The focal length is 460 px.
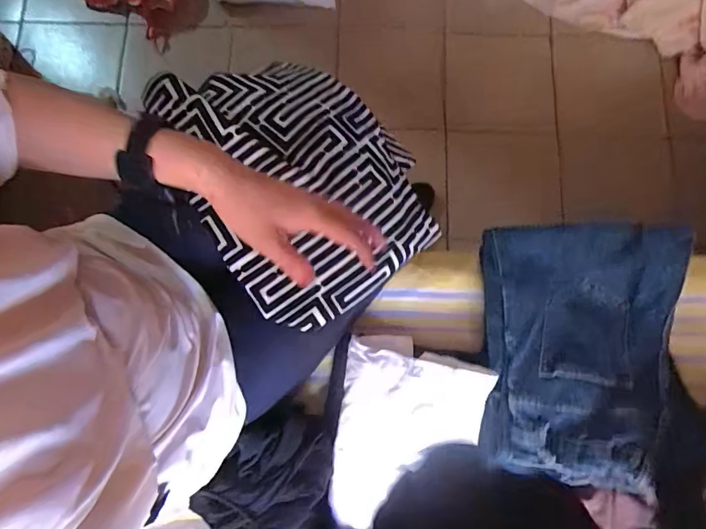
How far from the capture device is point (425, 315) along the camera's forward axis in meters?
0.669

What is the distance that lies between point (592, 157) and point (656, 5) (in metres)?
0.409

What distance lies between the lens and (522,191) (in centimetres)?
126.7

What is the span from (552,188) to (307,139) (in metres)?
0.912

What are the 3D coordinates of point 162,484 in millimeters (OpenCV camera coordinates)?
(-199, 231, 479)

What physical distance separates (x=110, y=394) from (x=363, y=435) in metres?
0.338

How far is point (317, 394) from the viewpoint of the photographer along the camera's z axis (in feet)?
2.128

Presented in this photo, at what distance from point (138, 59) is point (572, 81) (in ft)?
4.078

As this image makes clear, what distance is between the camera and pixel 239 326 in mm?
580

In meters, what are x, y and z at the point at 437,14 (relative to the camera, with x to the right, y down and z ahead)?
(0.244, -0.723, 1.321)

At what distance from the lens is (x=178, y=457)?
0.473m

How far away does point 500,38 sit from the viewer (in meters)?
1.349

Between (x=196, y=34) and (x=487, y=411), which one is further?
(x=196, y=34)

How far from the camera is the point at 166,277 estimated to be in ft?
1.794

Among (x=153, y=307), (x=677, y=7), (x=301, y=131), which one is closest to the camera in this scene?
(x=153, y=307)

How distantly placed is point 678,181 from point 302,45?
3.669 ft

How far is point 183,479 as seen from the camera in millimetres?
495

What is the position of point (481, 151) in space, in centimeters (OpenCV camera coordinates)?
(35.1, -31.0, 125.2)

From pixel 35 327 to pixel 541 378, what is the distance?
0.545m

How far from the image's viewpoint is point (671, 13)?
1.204 m

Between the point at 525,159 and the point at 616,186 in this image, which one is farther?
the point at 616,186

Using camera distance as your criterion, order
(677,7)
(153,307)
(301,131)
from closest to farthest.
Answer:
(153,307) < (301,131) < (677,7)
